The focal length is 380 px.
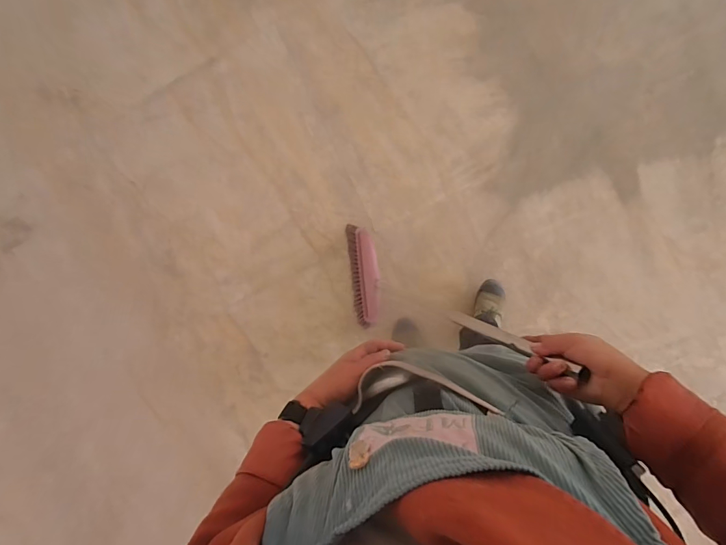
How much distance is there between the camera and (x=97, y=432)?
1.400 metres

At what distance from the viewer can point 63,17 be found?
135.6cm

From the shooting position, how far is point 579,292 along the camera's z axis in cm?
120.3

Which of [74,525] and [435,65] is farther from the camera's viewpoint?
[74,525]

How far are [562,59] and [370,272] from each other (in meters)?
0.890

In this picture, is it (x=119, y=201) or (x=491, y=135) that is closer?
(x=491, y=135)

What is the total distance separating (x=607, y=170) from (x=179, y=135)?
140.8 centimetres

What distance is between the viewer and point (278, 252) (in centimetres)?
130.1

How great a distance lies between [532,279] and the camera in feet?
4.021

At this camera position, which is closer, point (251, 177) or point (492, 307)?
point (492, 307)

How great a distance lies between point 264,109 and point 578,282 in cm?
116.9

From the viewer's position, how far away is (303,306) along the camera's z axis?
4.322 feet

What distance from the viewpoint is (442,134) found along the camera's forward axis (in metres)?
1.236

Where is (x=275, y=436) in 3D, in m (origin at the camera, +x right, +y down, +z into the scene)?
(-0.106, 0.197, 0.462)

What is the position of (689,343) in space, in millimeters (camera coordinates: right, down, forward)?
(1024, 223, 1201)

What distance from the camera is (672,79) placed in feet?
3.790

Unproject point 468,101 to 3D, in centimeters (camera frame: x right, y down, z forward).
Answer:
(34.0, -55.1, 123.6)

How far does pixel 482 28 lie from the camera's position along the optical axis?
1.218 metres

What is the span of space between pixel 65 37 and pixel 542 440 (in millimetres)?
1875

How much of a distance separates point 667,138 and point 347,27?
105.0cm

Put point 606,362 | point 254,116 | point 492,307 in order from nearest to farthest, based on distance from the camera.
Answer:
point 606,362 → point 492,307 → point 254,116

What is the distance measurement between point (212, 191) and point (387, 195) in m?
0.592

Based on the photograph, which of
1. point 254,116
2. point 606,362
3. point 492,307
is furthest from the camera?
point 254,116
